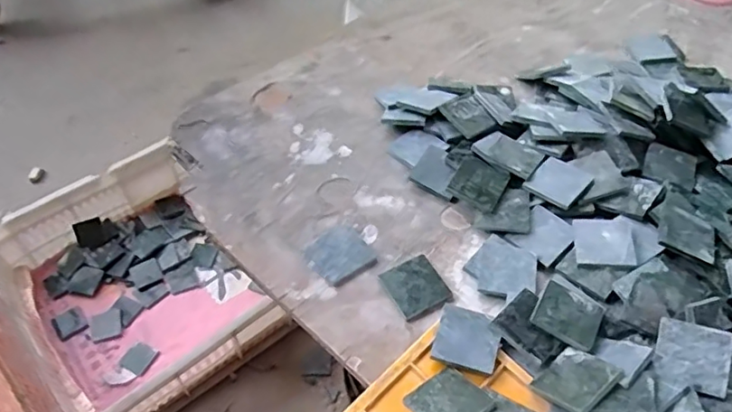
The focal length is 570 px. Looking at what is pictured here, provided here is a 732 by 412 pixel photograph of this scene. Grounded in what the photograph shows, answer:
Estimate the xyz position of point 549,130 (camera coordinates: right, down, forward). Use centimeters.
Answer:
(18.4, -7.6, 57.2)

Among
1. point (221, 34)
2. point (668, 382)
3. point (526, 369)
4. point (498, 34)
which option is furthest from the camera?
point (221, 34)

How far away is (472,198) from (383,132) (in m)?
0.135

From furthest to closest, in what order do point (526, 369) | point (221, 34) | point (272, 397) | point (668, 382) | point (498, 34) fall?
point (221, 34) > point (272, 397) > point (498, 34) > point (526, 369) > point (668, 382)

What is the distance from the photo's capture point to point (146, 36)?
1290 mm

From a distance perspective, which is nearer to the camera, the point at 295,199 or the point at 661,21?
the point at 295,199

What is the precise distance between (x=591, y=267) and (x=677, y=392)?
125 millimetres

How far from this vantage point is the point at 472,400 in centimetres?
41.5

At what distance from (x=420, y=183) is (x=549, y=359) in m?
0.210

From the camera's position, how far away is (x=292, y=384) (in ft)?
3.161

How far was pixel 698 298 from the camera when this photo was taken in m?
0.456

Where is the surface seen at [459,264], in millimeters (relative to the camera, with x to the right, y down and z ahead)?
(86, 54, 522)

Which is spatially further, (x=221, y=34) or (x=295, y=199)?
(x=221, y=34)

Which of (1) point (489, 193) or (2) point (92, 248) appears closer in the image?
(1) point (489, 193)

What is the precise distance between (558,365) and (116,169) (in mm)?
816

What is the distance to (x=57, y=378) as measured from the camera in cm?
84.3

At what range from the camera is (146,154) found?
101.1cm

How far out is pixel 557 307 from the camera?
45.6 cm

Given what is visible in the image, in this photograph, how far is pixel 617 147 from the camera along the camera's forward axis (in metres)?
0.563

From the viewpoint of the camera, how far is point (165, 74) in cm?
129.0

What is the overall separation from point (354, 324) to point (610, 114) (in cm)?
33.7

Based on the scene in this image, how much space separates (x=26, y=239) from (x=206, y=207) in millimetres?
566

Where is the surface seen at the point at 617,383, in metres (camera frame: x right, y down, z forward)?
(0.179, 0.126, 0.404)
